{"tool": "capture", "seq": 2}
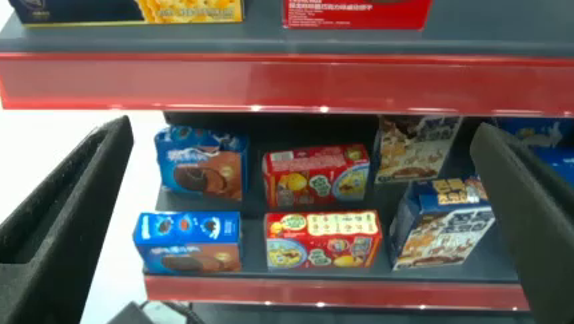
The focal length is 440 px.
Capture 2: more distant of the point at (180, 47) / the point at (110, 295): point at (110, 295)
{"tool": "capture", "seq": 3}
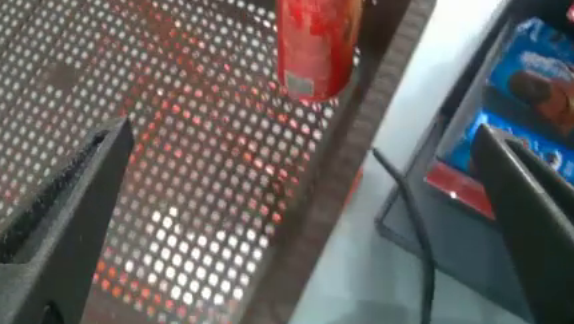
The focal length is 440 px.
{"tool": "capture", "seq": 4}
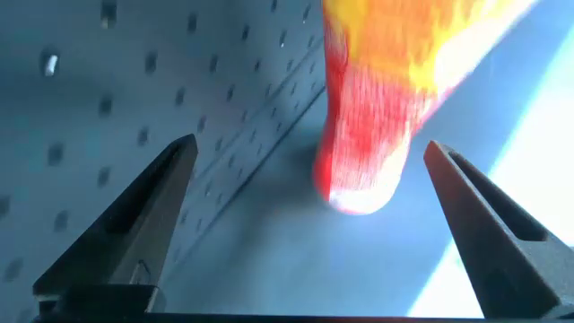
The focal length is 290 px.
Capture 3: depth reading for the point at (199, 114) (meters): 0.388
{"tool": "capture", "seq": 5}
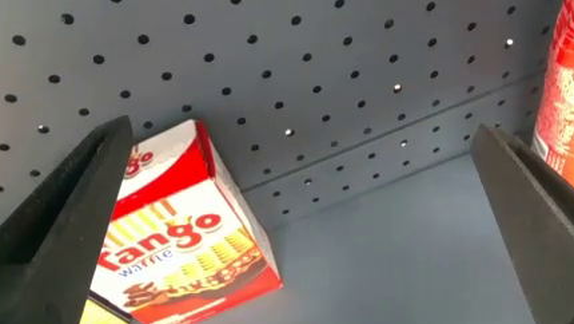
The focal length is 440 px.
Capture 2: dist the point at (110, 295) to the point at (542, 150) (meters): 0.998
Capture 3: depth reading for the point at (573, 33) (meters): 0.593
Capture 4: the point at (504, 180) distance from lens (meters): 0.229
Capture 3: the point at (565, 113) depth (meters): 0.618
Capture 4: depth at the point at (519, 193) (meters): 0.224
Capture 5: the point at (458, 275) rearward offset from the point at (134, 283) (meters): 0.041
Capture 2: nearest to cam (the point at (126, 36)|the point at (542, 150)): point at (126, 36)
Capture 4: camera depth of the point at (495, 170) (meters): 0.234
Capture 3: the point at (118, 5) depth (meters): 0.430
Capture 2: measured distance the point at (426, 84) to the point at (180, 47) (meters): 0.166
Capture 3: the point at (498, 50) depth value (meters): 0.656
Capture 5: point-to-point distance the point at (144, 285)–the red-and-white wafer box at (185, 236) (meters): 0.050
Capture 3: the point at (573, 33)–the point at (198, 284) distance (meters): 0.573
